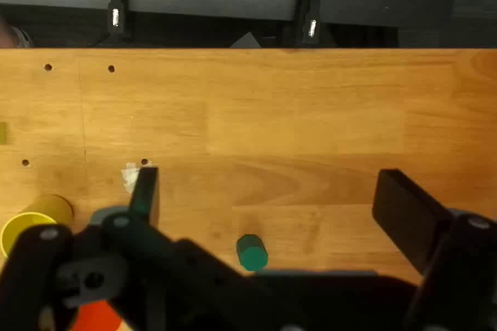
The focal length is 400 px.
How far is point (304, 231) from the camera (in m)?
0.585
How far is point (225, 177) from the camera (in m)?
0.561
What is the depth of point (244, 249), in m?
0.551
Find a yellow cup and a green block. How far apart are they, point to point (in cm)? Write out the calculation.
Yellow cup: at (49, 210), depth ~ 50.7 cm
Green block: at (252, 254), depth ~ 54.7 cm
Offset across the image ~ 27.0 cm
Depth offset = 54.7 - 50.7 = 4.0 cm
Total distance = sqrt(offset across the image**2 + depth offset**2) = sqrt(27.0**2 + 4.0**2) = 27.3 cm
